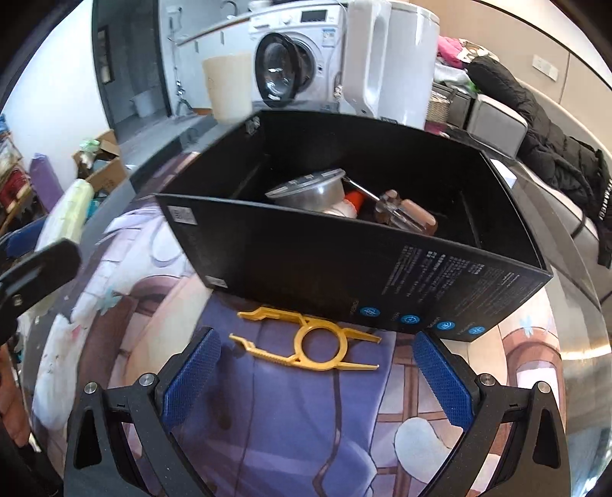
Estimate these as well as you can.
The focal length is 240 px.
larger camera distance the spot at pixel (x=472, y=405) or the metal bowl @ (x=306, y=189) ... The metal bowl @ (x=306, y=189)
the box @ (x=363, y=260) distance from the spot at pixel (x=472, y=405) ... 6.5 centimeters
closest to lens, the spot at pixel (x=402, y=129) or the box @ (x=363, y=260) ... The box @ (x=363, y=260)
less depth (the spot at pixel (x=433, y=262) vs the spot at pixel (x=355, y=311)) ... The spot at pixel (x=433, y=262)
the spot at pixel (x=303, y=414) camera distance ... 9.7 centimeters
